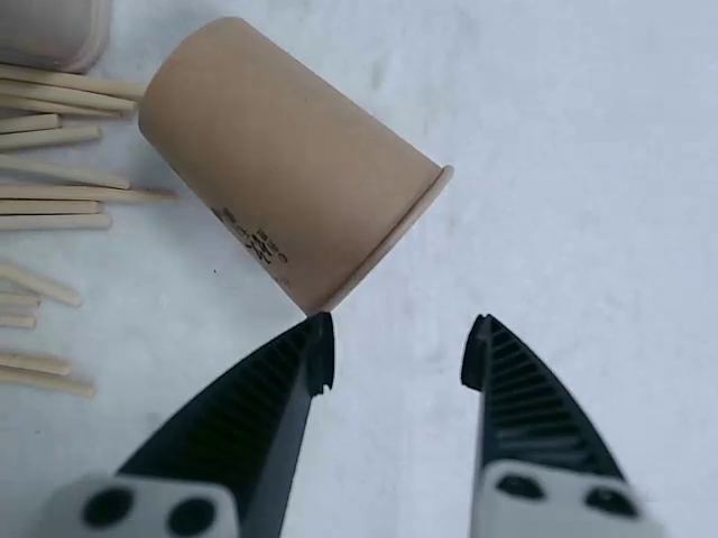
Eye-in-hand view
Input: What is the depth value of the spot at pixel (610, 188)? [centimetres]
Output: approximately 21.7 centimetres
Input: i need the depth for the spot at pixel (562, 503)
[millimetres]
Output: approximately 73 millimetres
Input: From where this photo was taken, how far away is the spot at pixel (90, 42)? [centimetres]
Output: approximately 19.0 centimetres
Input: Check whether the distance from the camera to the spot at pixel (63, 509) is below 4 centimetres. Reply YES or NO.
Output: NO
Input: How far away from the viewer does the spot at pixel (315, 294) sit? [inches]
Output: approximately 5.8 inches
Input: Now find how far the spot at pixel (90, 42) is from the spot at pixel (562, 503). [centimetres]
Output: approximately 20.8 centimetres
